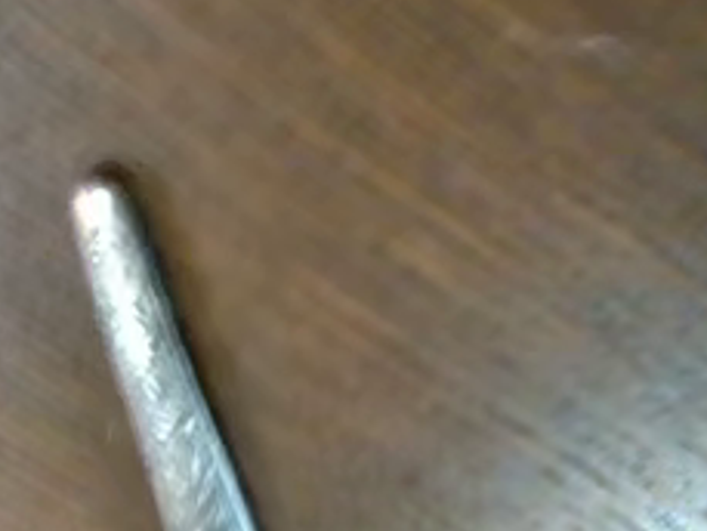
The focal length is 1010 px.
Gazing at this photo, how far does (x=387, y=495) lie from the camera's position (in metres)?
0.091

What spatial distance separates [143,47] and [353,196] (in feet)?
0.059

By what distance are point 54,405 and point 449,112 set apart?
0.048 m

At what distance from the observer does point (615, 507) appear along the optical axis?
8.5 cm

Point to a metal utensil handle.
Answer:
(174,421)

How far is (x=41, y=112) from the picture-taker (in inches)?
3.14

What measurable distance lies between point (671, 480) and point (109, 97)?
2.13 inches

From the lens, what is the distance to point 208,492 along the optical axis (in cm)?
9.5

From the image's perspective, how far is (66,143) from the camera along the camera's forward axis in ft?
0.265

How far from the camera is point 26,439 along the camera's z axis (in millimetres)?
99

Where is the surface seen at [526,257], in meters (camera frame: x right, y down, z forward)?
(0.013, -0.001, 0.075)

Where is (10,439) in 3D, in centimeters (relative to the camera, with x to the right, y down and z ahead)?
(-3.2, 1.7, 9.9)

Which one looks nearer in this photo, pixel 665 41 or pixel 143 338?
pixel 665 41

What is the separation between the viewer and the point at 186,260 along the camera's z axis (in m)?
0.083

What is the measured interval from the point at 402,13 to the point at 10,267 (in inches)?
1.62

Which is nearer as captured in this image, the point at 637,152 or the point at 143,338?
the point at 637,152

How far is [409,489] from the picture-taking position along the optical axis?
90 mm
